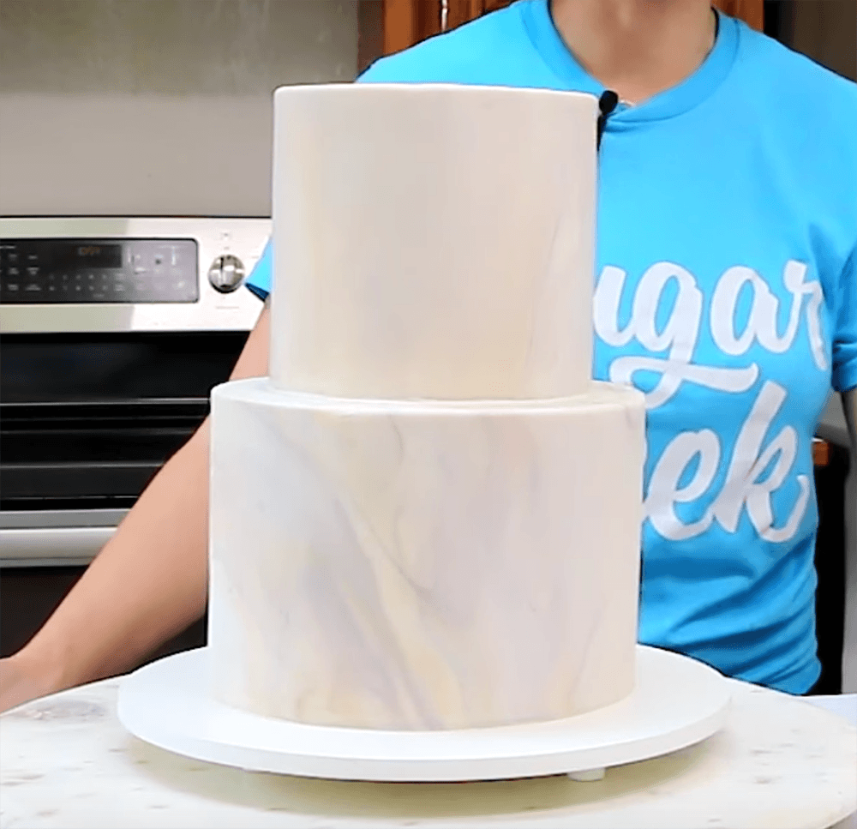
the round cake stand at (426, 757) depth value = 41.6 in
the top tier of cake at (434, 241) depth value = 44.0 in
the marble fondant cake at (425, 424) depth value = 43.1 in
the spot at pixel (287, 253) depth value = 45.7 in
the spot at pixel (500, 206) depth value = 44.2 in
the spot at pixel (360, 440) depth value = 43.2 in
